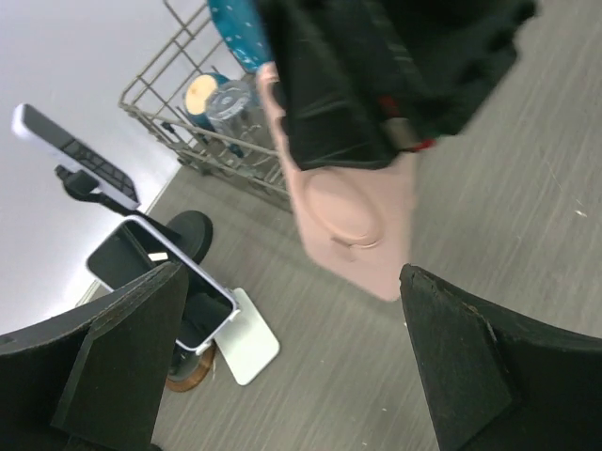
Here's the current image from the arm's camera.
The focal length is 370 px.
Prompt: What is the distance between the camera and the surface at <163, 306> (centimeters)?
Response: Approximately 12.3 cm

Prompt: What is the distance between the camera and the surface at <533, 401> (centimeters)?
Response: Approximately 6.7 cm

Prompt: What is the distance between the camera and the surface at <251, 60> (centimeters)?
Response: Approximately 61.7 cm

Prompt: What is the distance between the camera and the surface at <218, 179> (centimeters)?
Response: Approximately 61.3 cm

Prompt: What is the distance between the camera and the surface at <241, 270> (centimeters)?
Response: Approximately 49.6 cm

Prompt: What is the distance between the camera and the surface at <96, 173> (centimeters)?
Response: Approximately 40.8 cm

